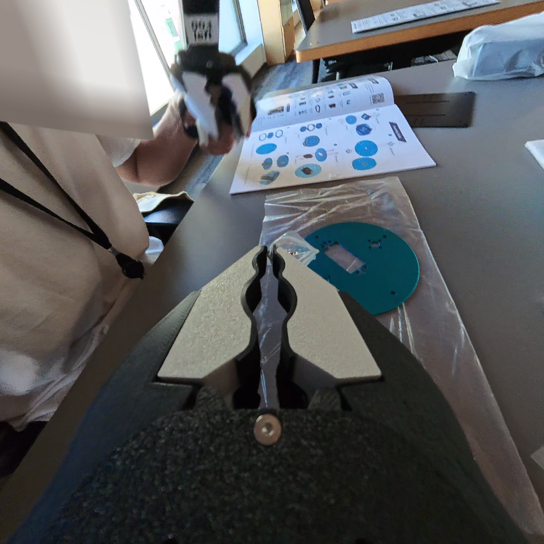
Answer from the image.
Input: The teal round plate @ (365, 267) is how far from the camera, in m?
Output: around 0.225 metres
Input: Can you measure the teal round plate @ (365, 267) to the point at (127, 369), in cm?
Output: around 21.0 centimetres
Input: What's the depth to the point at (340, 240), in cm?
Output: around 25.1 centimetres
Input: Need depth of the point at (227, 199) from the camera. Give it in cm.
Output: around 34.8 centimetres
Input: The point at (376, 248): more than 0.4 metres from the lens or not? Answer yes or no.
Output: no
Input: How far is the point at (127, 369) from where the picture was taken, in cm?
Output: around 6.6 centimetres
